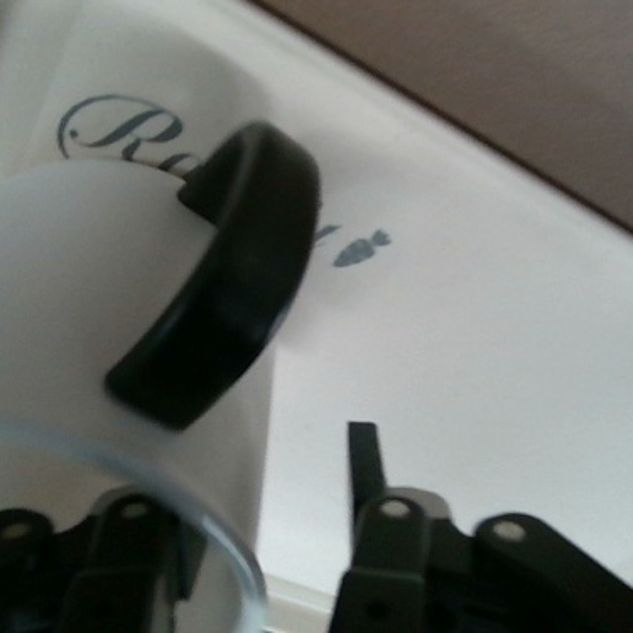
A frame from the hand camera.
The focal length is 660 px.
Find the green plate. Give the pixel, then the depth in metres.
not found
